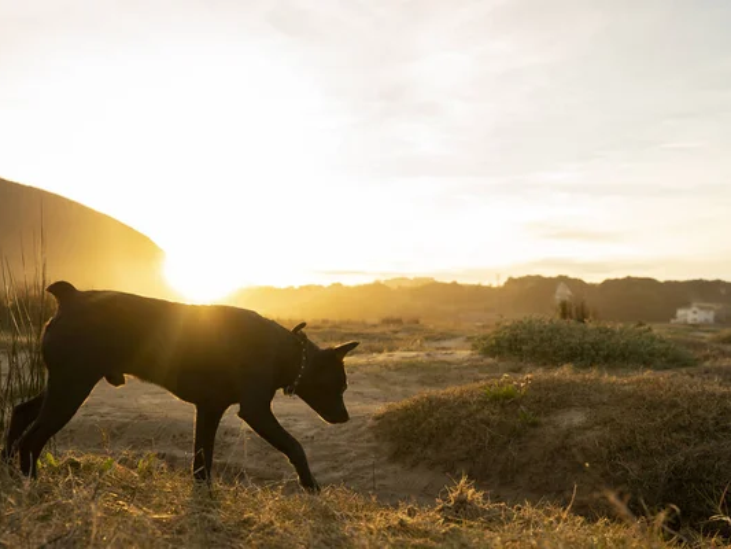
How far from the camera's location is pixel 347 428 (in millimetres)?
8975

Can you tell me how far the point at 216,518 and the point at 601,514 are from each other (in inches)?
150

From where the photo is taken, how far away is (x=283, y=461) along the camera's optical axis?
25.6ft

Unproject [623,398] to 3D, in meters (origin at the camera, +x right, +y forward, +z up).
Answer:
(3.19, 7.83, -1.54)

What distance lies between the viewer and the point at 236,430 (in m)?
8.71

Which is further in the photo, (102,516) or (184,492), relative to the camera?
(184,492)

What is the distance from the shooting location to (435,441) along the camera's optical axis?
781 cm

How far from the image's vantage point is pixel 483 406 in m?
8.13

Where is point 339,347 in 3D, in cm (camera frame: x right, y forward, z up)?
(-23, 568, -66)

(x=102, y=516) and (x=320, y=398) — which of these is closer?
(x=102, y=516)

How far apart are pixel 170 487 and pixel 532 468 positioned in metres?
3.97

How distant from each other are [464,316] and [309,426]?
195 ft

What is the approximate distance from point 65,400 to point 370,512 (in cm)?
234

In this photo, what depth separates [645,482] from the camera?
20.3ft

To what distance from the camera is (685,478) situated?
20.3 feet

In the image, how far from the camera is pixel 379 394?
40.2 ft

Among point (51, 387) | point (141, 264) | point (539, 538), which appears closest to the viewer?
point (539, 538)

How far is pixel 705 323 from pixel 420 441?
47616 mm

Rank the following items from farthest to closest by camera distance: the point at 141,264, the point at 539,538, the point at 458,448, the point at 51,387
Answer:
the point at 141,264
the point at 458,448
the point at 51,387
the point at 539,538

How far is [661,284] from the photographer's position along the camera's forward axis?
64535 mm

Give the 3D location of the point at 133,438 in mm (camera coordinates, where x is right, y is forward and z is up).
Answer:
(-3092, 8427, -2188)

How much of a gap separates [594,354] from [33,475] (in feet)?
43.9
